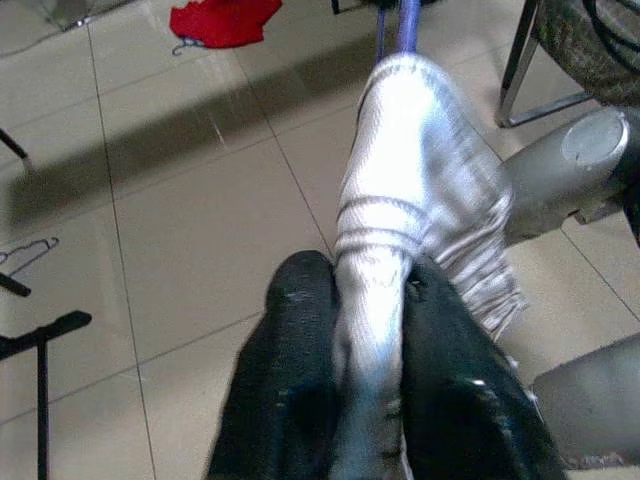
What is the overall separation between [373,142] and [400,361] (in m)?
0.04

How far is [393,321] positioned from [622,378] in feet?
1.08

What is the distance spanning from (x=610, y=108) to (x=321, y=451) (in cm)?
36.3

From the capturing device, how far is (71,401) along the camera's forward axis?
0.93m

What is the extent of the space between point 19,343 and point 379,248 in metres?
1.20

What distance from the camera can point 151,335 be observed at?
981 mm

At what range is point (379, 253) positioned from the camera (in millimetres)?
73

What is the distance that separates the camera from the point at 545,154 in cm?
34.4

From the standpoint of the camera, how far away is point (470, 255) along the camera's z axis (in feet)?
0.39

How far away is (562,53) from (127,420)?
123.4 cm

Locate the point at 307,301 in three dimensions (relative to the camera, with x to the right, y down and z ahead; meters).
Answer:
(-0.003, 0.011, 0.070)

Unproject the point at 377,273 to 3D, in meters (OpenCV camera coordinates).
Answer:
(0.010, 0.006, 0.071)

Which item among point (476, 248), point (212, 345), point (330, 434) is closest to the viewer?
point (330, 434)

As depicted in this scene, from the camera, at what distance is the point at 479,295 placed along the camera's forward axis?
5.12 inches

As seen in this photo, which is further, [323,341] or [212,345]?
[212,345]

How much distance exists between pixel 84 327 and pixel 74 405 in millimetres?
183

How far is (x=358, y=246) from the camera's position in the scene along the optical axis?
0.07 metres

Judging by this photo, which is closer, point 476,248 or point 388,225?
point 388,225

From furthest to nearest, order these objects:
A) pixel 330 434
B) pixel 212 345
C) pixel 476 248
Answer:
1. pixel 212 345
2. pixel 476 248
3. pixel 330 434

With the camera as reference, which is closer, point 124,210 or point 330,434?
point 330,434

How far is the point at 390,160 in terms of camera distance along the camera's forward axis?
0.08 m

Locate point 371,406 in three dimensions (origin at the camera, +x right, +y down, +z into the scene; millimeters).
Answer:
(8, 28, 67)

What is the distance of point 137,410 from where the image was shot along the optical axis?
0.91m
